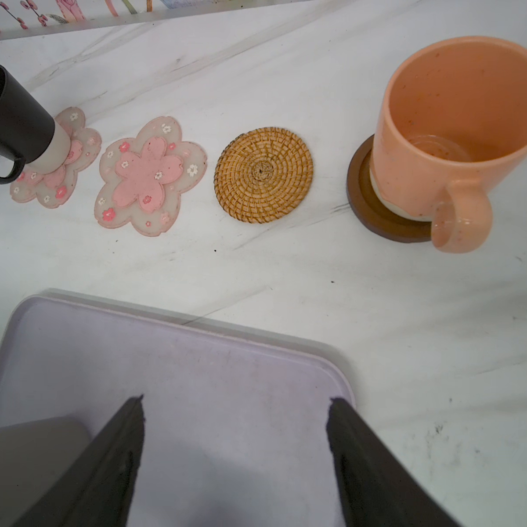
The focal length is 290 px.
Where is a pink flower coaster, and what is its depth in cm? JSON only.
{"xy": [152, 165], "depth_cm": 36.6}
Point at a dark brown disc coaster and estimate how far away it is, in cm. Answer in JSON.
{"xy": [407, 231], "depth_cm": 25.3}
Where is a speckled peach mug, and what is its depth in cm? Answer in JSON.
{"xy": [471, 101], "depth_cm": 21.6}
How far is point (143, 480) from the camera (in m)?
0.262
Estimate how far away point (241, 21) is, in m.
0.397
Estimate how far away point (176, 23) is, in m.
0.436
